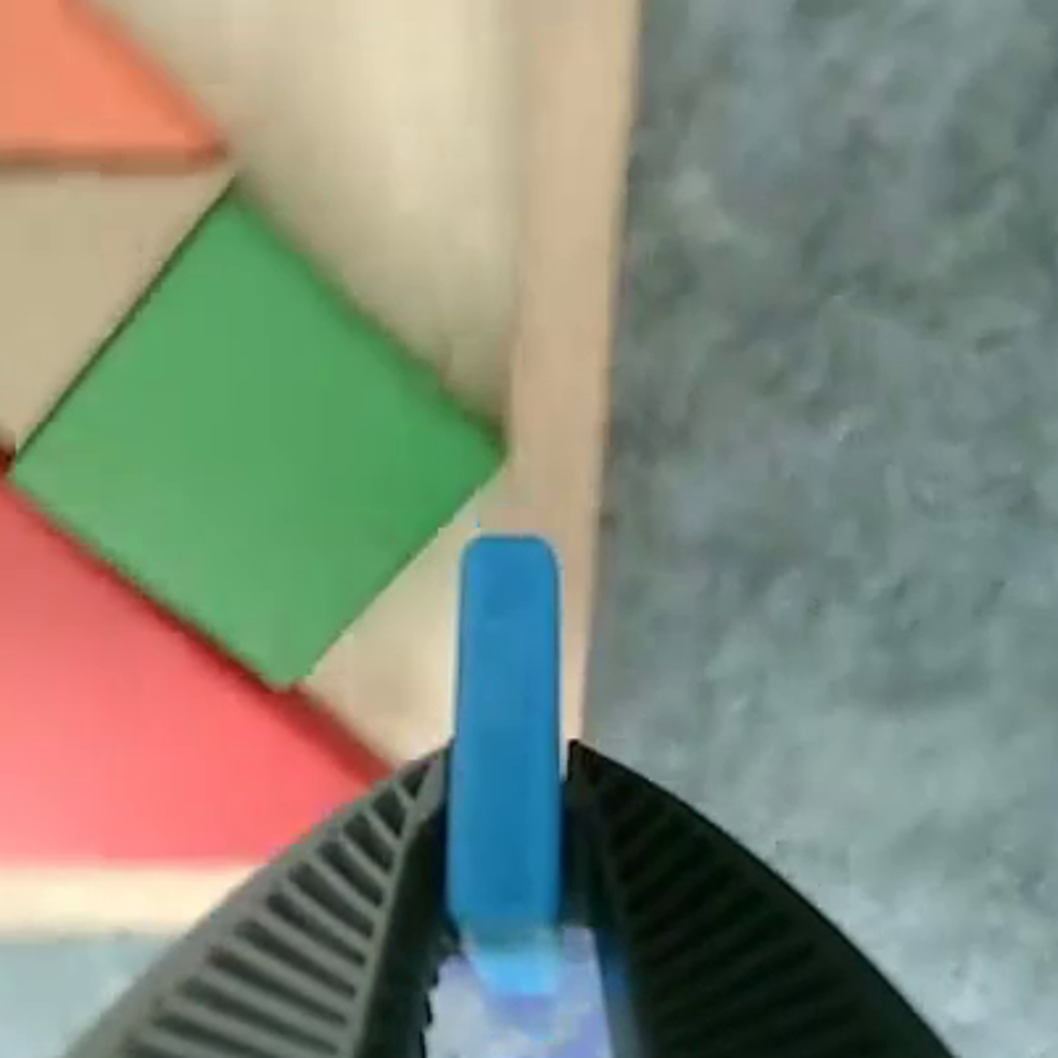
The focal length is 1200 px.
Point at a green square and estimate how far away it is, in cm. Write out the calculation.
Pixel: (251, 436)
Endpoints: (115, 327), (394, 577)
Apparent size = √((394 − 115)² + (577 − 327)²) = 375 px
Actual size ≈ 3.5 cm
Distance = focal length × actual size / apparent size = 1200 × 3.5 / 375 = 11.2 cm
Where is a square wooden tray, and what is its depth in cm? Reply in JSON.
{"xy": [568, 344], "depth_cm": 11.8}
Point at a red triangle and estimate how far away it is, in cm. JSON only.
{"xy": [27, 713], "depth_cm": 12.8}
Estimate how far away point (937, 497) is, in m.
0.13
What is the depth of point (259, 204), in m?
0.11
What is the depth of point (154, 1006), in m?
0.09
